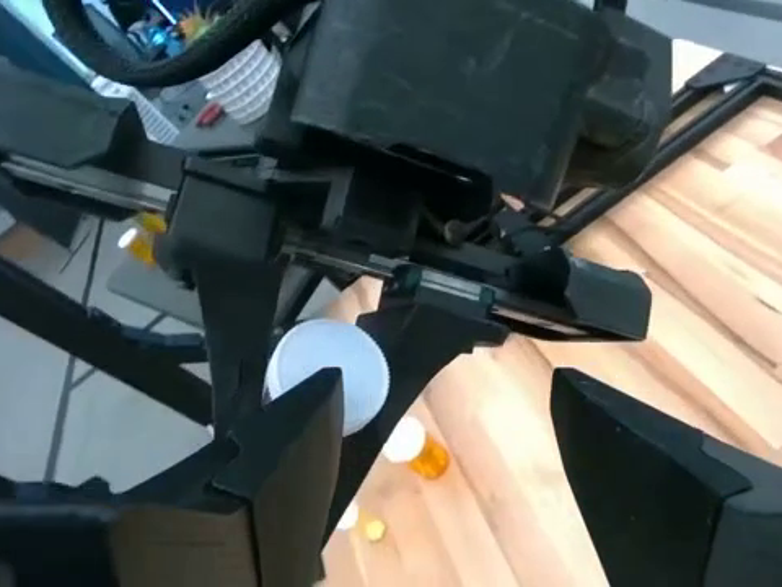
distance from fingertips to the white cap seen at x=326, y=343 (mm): 30
